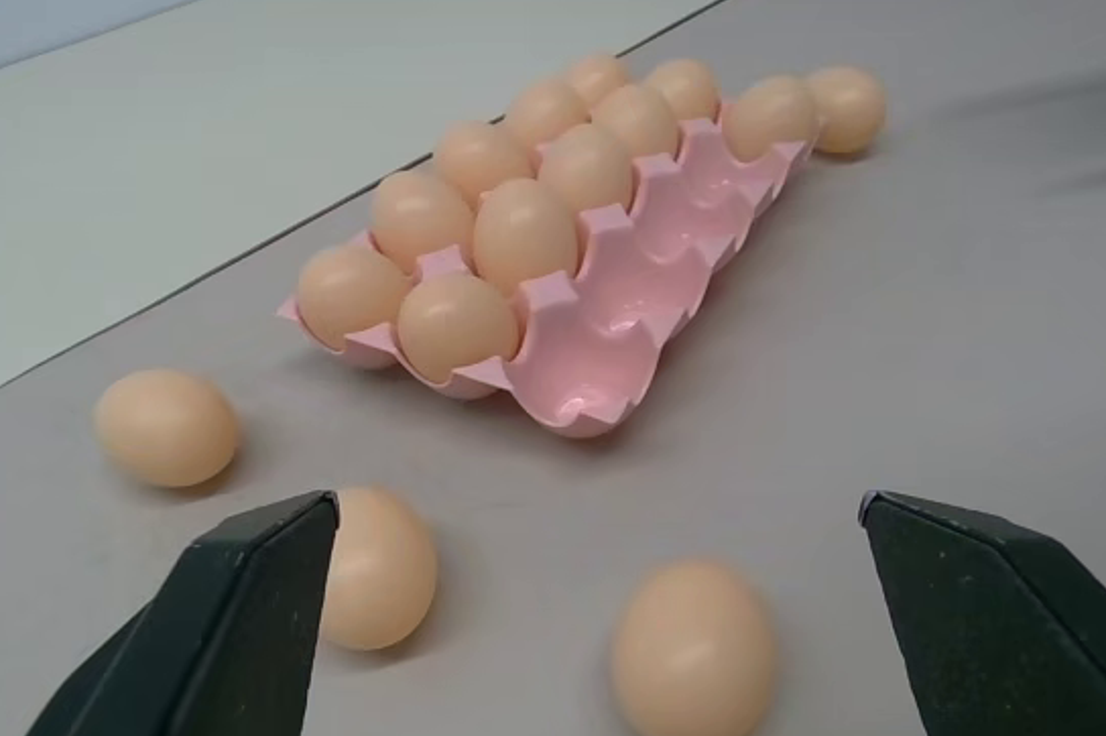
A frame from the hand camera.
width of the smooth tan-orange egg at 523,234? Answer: 1.5 inches
